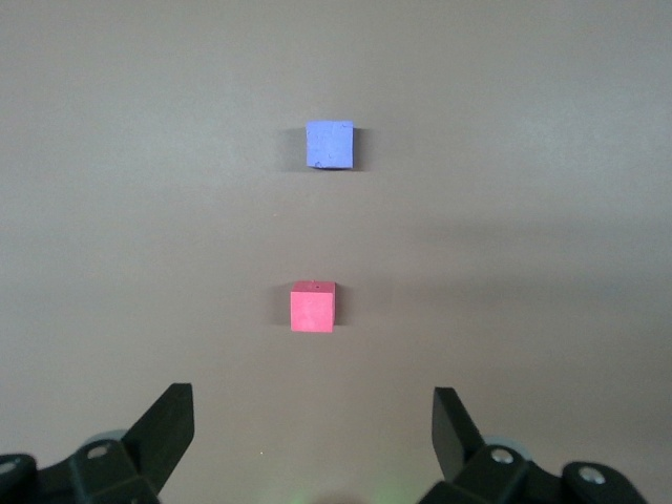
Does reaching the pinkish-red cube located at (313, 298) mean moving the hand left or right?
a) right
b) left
b)
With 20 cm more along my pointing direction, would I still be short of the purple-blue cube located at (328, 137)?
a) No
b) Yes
b)
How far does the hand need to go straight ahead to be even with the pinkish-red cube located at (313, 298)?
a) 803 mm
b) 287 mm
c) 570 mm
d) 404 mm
d)
